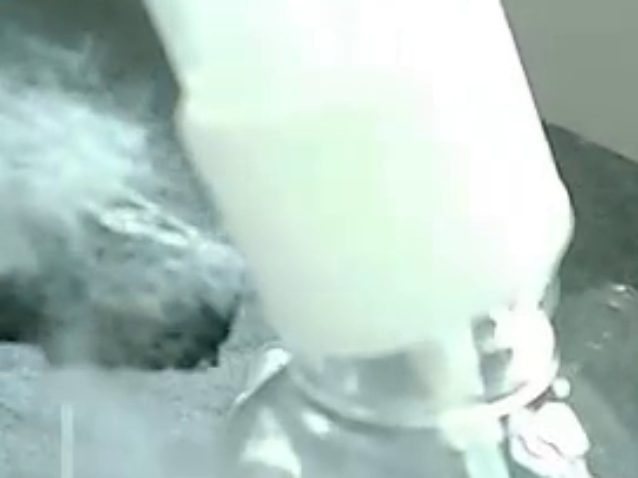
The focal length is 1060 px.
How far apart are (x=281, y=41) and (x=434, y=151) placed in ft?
0.034

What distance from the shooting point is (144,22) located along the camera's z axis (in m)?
0.525

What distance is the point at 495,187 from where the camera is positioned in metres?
0.063

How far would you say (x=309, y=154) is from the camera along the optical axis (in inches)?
2.38

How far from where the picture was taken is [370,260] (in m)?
0.062

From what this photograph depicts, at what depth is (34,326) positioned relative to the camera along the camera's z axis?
0.320 ft

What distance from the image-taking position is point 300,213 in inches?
2.45

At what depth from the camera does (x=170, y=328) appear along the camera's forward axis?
101mm

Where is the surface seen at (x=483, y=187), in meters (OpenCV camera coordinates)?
(0.010, -0.003, 0.062)

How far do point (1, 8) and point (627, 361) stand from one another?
326 millimetres

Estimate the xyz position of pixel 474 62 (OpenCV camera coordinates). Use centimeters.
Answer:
(0.9, -1.0, 6.2)

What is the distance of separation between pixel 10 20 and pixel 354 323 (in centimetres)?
46.8

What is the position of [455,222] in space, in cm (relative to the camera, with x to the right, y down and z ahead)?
(0.8, -0.1, 6.2)

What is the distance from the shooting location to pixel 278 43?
0.060 meters

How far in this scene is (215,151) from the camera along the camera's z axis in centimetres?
6.4

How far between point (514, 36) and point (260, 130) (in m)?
0.459
